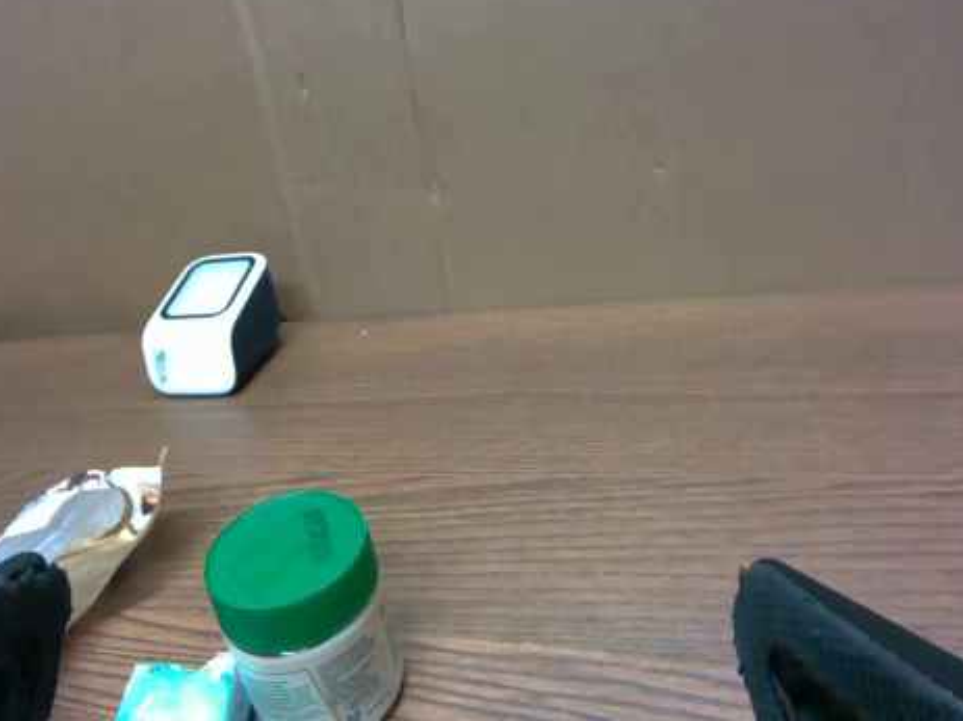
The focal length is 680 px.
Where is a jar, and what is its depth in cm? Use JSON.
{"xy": [292, 562], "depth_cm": 25.7}
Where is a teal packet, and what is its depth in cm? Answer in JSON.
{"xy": [159, 688], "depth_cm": 27.7}
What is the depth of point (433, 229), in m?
0.631
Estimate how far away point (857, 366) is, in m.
0.454
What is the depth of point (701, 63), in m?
0.515
